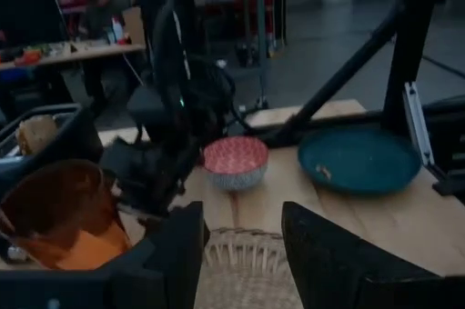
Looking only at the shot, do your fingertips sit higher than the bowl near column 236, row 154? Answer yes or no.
No
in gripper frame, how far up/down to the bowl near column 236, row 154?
Down by 111 mm
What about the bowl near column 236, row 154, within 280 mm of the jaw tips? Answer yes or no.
No
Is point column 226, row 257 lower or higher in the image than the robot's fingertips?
Lower
